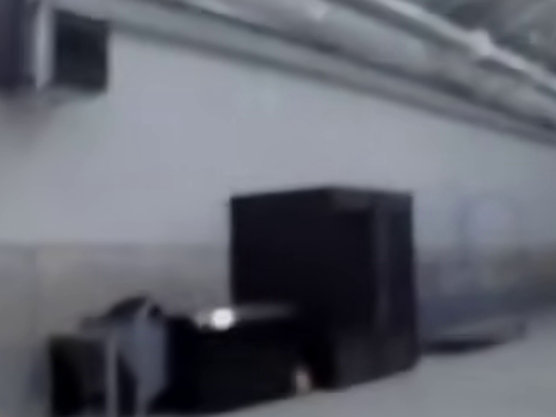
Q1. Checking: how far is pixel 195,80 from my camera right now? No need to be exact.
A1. Roughly 692 centimeters from the viewpoint.

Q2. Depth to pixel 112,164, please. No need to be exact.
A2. 634 centimeters or so.

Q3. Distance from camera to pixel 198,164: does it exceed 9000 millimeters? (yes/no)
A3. No

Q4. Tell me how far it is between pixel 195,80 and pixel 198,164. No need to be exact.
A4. Just about 62 centimeters.

